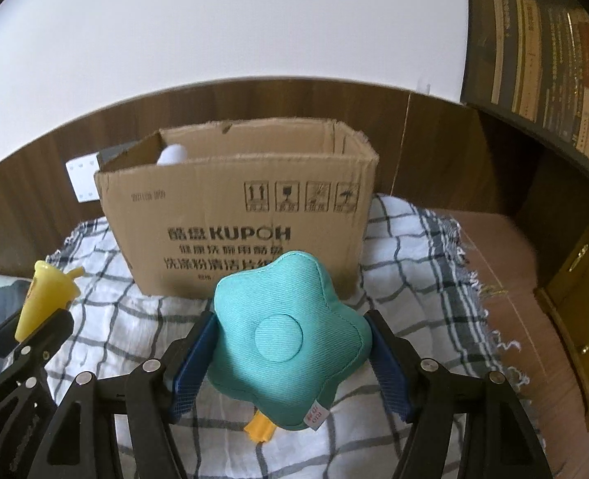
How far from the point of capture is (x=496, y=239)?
0.377m

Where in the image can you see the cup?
(46, 297)

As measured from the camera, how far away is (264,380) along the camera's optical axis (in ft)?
0.283

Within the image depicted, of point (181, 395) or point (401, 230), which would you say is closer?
point (181, 395)

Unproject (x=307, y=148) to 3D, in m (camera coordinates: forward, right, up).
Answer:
(0.296, 0.016, 0.111)

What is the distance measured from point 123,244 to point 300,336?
0.200 metres

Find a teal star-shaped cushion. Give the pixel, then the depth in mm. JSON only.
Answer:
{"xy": [286, 336], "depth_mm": 94}

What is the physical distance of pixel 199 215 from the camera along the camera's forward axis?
0.184 meters

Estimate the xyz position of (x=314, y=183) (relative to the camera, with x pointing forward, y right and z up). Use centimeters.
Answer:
(17.1, 1.4, 3.8)

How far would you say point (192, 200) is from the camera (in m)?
0.176

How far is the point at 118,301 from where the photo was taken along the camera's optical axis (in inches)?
8.97

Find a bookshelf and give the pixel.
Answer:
(553, 69)

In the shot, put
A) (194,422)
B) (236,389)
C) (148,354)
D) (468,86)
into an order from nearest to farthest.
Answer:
1. (236,389)
2. (194,422)
3. (148,354)
4. (468,86)

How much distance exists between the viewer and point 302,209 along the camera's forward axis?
7.23 inches

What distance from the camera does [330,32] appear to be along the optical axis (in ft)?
0.925

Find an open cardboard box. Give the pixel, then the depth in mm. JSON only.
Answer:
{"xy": [241, 209], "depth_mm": 182}

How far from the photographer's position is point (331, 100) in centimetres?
31.4

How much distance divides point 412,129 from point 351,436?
1.319 ft

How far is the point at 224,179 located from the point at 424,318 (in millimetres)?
215

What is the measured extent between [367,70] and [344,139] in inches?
7.23

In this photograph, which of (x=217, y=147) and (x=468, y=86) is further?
(x=468, y=86)
